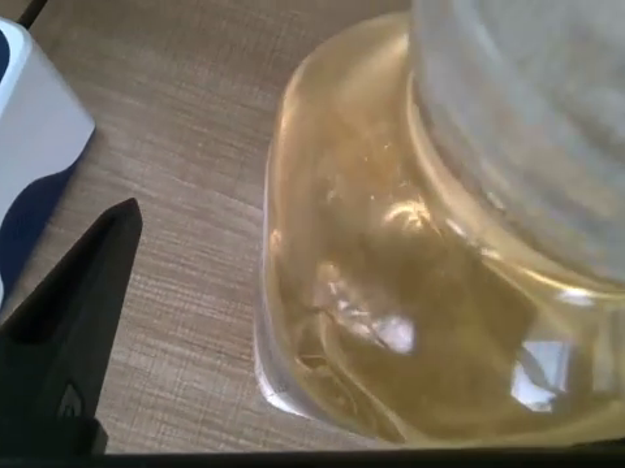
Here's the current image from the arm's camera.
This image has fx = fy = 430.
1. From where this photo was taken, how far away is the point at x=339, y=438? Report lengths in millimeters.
roughly 174mm
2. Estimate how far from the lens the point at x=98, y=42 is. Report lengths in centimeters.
roughly 19cm
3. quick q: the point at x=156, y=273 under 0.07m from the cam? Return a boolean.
false
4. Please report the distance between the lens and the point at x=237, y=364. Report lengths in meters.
roughly 0.17m
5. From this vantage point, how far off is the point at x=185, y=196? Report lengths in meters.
roughly 0.18m
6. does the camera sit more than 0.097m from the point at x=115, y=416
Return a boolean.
true
